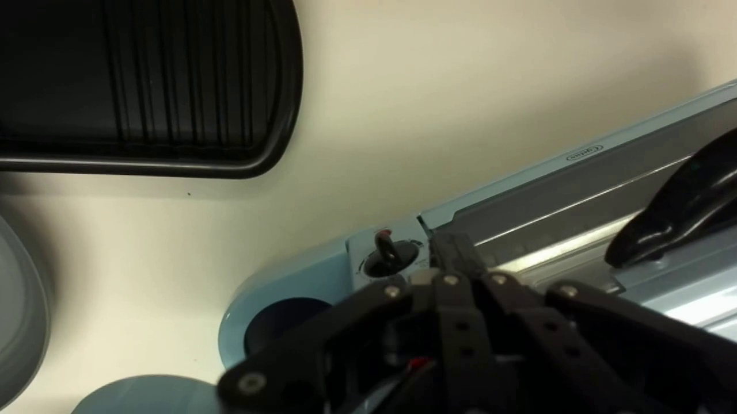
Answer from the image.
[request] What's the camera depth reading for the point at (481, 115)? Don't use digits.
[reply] three hundred forty-seven millimetres
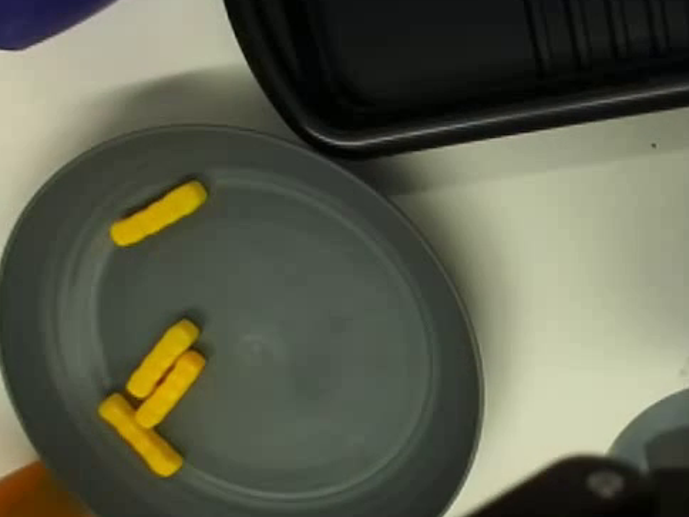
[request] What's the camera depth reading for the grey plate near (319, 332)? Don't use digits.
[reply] five hundred sixty-six millimetres
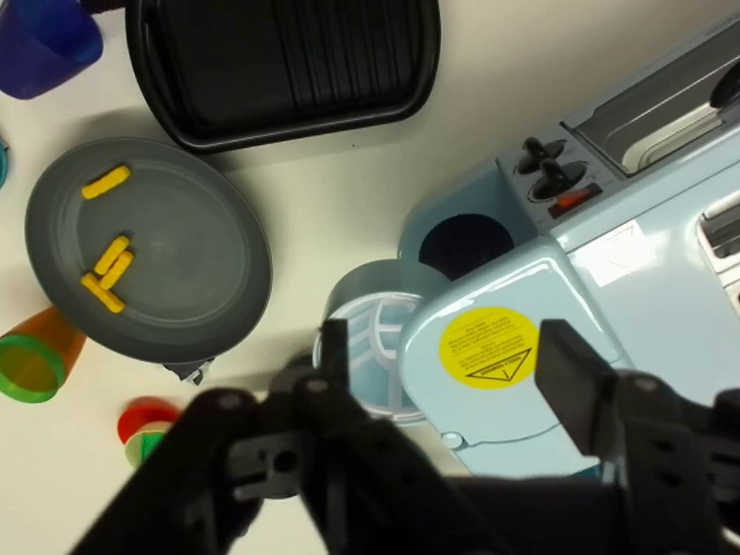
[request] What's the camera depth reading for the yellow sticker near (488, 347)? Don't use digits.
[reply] three hundred seventy-four millimetres
